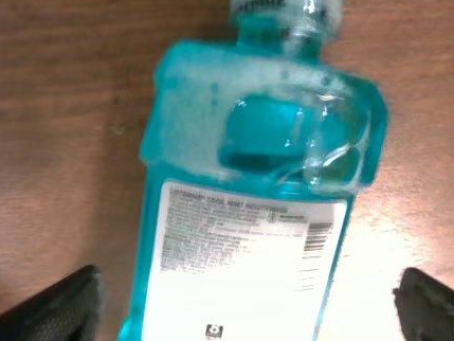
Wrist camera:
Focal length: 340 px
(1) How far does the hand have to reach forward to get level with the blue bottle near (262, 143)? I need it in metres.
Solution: 0.011 m
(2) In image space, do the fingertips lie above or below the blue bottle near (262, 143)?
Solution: below
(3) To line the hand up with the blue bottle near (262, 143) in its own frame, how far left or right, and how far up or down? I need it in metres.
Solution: 0.004 m to the right, then 0.037 m up
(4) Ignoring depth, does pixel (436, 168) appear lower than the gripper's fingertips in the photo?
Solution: no
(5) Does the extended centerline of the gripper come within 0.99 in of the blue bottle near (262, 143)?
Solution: no
